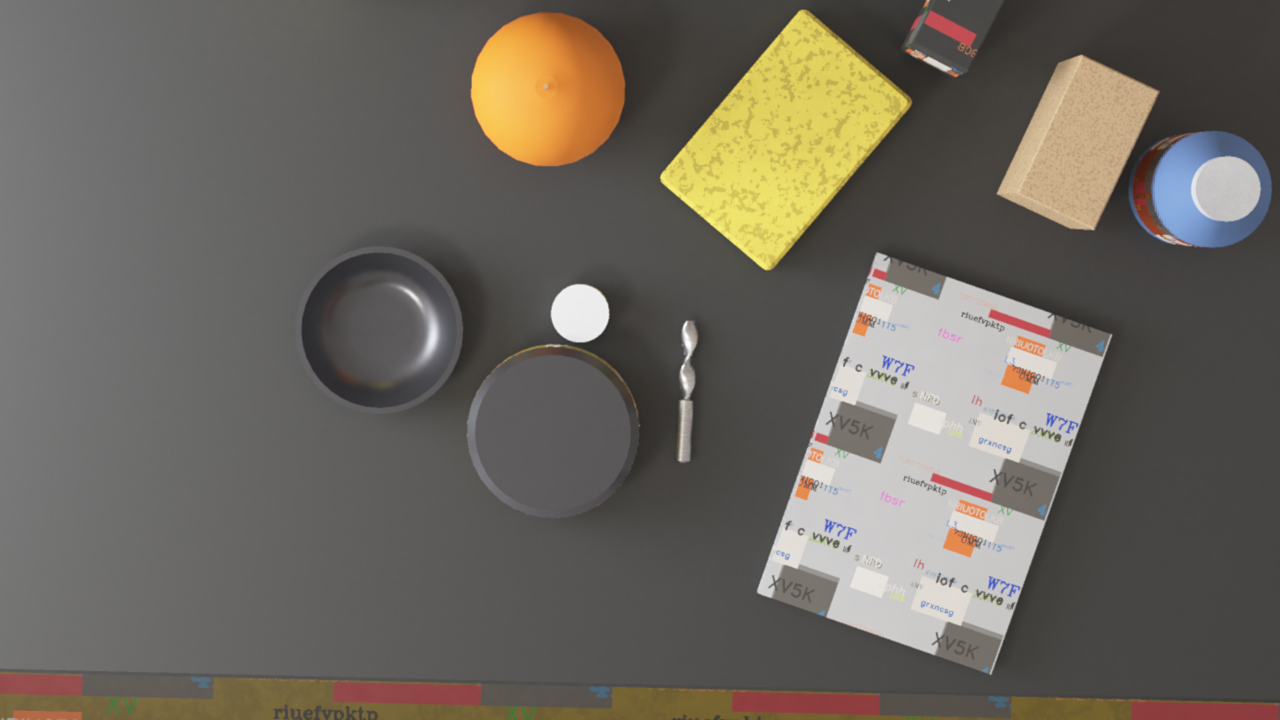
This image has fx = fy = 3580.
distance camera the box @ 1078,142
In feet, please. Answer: approximately 5.6 feet
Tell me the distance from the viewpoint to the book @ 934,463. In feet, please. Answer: approximately 5.9 feet
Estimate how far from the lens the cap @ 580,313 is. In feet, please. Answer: approximately 5.8 feet
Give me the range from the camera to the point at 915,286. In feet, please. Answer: approximately 5.9 feet
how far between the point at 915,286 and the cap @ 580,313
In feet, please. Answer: approximately 0.6 feet
